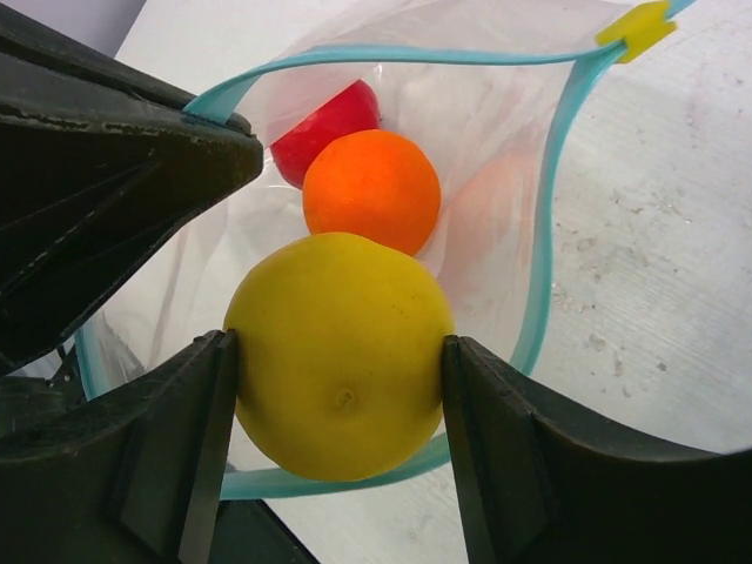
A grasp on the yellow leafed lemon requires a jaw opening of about 55 mm.
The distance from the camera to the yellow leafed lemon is 135 mm.
